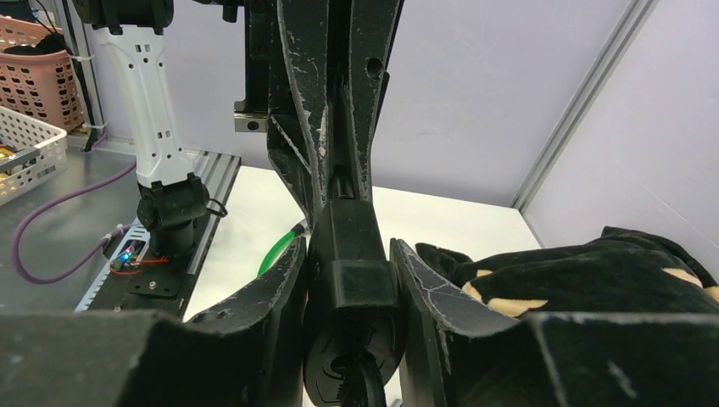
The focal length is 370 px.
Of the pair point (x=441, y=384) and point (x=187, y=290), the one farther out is point (x=187, y=290).
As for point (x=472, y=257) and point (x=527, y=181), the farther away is point (x=527, y=181).
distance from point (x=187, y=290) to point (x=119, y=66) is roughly 31.3 cm
